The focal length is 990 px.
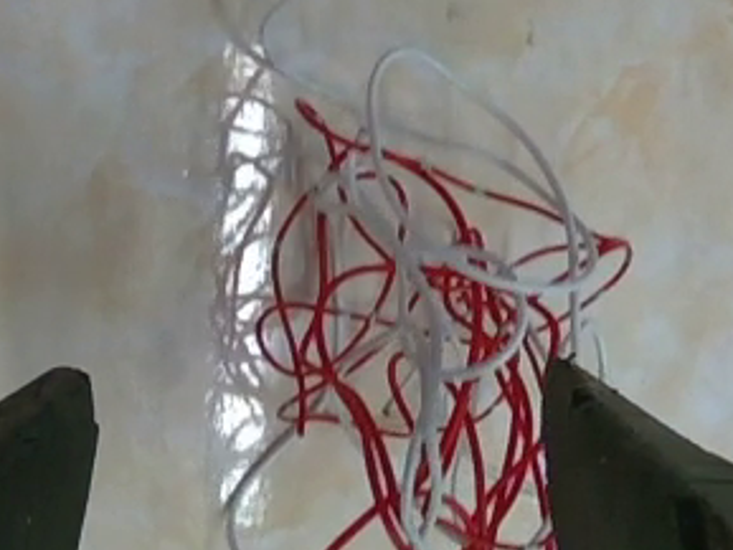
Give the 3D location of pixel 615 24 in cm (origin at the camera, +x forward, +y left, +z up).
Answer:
(25.9, -6.4, 6.5)

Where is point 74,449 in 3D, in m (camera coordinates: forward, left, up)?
(0.134, 0.040, -0.024)

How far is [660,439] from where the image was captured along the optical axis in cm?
11.2

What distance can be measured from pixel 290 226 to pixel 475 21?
6.7cm

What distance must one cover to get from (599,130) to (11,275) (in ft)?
0.50

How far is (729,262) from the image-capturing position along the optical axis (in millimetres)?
296

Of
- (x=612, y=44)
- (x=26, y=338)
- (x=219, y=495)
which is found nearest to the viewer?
(x=26, y=338)

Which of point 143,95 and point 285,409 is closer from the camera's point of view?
point 143,95

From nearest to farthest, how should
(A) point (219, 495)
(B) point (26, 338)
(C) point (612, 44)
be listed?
(B) point (26, 338) → (A) point (219, 495) → (C) point (612, 44)

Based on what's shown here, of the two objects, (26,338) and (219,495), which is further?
(219,495)

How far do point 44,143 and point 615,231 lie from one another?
6.05 inches

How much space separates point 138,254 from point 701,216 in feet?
0.54

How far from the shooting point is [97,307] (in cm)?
20.7

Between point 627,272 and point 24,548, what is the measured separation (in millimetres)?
202

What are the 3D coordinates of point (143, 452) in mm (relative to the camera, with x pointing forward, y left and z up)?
(218, 50, -39)

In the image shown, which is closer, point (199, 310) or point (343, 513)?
point (199, 310)

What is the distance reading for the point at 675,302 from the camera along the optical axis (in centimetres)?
28.9

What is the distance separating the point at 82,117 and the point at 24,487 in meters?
0.10

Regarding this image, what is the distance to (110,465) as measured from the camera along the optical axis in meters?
0.21

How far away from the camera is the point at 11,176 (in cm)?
19.3

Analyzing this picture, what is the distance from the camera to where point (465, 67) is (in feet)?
0.79

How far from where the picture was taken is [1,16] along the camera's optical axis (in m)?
0.19

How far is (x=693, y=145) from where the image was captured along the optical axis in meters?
0.28
